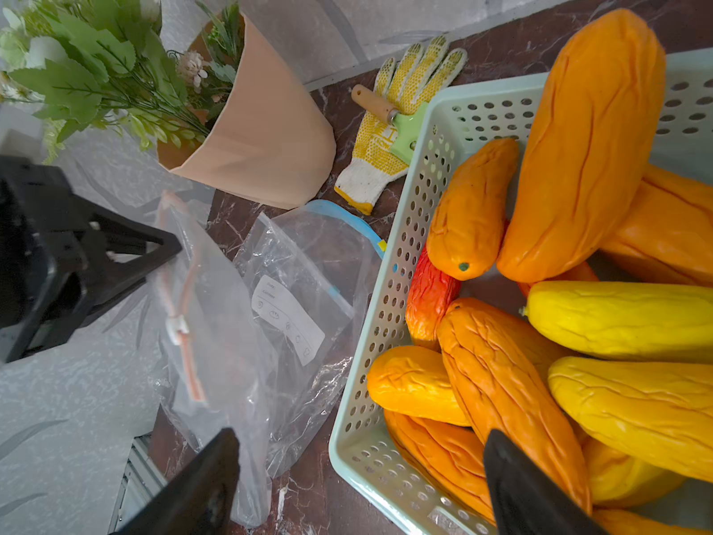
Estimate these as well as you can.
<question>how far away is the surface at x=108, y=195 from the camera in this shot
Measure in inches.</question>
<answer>23.0 in</answer>
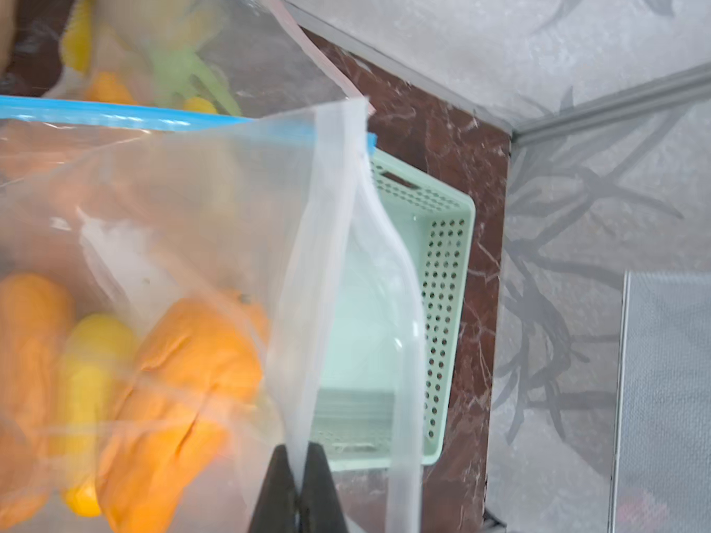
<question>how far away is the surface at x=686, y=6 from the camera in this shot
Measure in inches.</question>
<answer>18.9 in</answer>
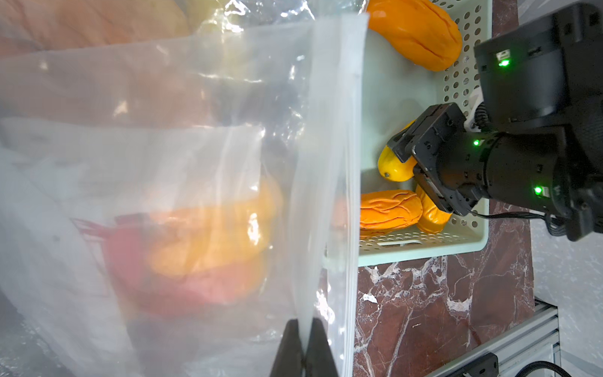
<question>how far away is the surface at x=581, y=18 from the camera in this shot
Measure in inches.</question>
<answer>5.1 in</answer>
